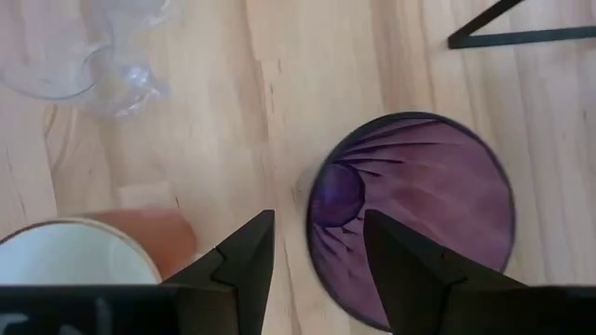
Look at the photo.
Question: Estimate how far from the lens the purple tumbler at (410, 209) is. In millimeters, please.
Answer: 277 mm

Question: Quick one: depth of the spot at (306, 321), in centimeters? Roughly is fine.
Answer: 28 cm

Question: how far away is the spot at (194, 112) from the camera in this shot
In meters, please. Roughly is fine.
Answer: 0.26 m

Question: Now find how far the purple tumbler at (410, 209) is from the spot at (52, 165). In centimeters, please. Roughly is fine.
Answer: 31 cm

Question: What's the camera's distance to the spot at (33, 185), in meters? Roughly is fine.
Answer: 0.25 m

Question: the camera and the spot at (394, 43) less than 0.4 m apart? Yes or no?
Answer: yes

